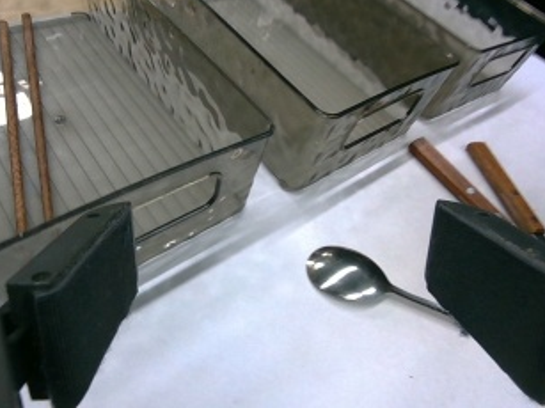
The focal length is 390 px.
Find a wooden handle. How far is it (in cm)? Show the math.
Pixel: (513, 206)
Opposite edges: (472, 144), (535, 232)
Span in the image = √((535 − 472)² + (232 − 144)²) = 108 px
Actual span ≈ 9.3 cm
Distance from the camera = focal length × actual span ÷ span in the image = 390 × 9.3 ÷ 108 = 33.6 cm
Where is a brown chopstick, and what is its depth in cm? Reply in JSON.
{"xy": [34, 80], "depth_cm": 28.8}
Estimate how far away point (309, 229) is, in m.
0.26
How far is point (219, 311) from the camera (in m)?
0.22
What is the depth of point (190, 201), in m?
0.25
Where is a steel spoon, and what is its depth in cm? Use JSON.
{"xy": [345, 274], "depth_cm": 24.6}
